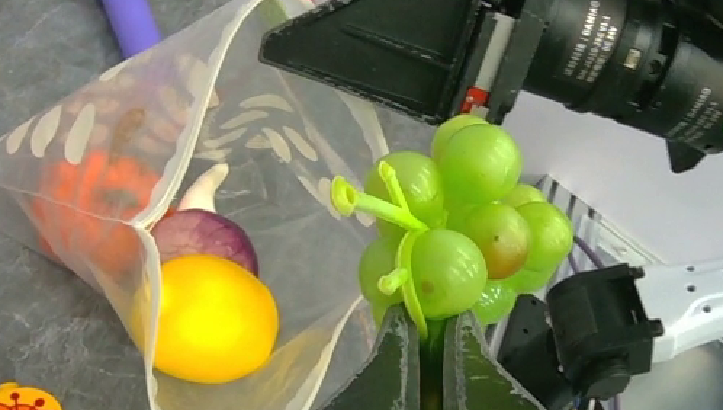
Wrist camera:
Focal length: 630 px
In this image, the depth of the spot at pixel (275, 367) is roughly 35 cm.
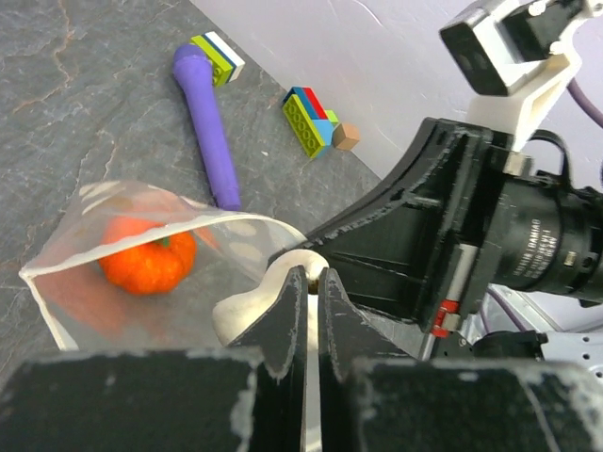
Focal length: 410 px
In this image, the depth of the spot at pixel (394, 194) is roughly 20 cm.
